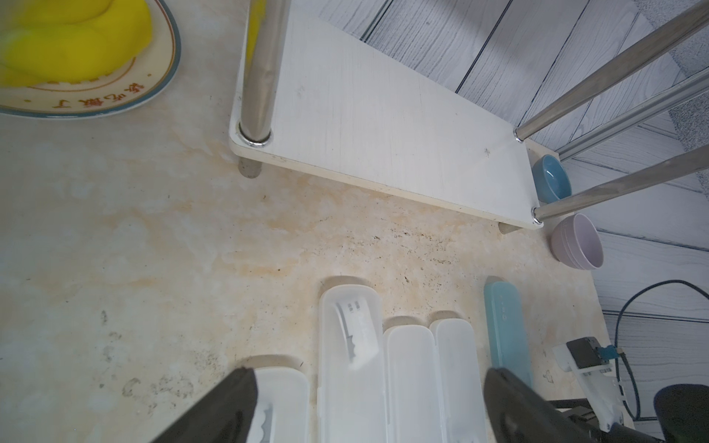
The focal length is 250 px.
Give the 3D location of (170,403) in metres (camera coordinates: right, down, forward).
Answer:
(-0.158, 0.129, 0.202)

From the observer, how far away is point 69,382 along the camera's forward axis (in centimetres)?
18.0

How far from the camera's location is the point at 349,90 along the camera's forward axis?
11.78 inches

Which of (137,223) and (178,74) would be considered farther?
(178,74)

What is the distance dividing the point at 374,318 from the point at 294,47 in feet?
0.999

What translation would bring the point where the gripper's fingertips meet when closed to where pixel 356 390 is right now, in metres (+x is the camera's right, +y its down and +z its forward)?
(-0.007, 0.109, 0.177)

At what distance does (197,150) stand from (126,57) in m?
0.084

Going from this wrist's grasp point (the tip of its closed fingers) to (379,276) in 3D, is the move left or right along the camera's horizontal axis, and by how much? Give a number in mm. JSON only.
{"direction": "right", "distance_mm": 22}

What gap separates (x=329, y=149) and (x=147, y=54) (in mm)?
199

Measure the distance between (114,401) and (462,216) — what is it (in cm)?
46.8

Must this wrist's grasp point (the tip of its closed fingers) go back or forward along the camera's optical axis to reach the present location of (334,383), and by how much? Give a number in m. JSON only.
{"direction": "forward", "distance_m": 0.168}

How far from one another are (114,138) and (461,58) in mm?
548

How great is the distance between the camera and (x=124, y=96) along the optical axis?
0.751 ft

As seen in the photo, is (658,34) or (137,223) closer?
(137,223)

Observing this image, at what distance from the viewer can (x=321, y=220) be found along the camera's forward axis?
0.309 metres

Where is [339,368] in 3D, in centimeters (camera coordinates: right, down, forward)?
(-2.6, 13.5, 26.8)

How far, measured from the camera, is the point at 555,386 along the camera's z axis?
0.445 metres

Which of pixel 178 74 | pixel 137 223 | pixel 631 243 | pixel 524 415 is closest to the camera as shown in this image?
pixel 524 415

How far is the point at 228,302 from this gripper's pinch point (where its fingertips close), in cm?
19.5

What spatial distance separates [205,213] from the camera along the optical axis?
250mm

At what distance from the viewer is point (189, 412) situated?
0.238ft

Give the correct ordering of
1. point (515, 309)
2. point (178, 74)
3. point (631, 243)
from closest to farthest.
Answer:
point (178, 74) < point (515, 309) < point (631, 243)

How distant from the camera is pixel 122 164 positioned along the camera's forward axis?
8.97 inches

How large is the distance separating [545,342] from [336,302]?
0.429 metres

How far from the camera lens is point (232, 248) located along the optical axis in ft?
0.832

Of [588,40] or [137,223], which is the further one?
[588,40]

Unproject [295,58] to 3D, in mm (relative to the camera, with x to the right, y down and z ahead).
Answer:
(-74, -183, 274)
